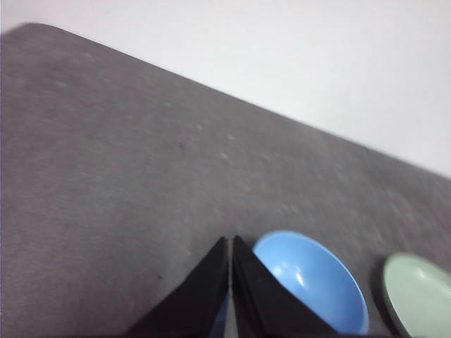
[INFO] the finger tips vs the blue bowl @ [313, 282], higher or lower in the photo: Higher.
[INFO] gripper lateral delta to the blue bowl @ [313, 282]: 0.10 m right.
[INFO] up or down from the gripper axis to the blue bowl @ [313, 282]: Down.
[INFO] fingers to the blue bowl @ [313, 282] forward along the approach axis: 0.21 m.
